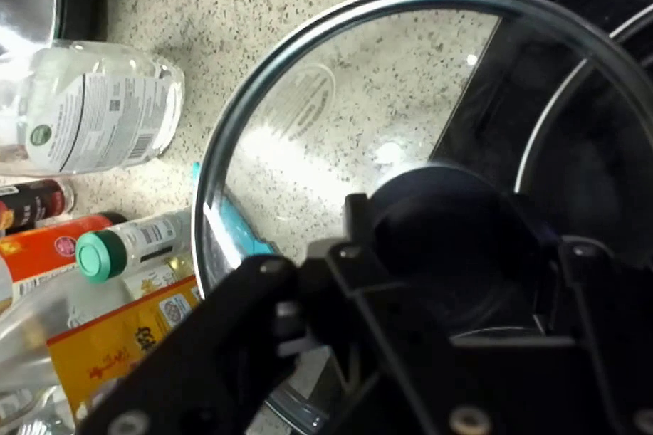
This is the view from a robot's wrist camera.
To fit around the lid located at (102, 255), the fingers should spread 4.0 cm.
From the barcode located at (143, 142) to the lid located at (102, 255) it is 11.7 cm.
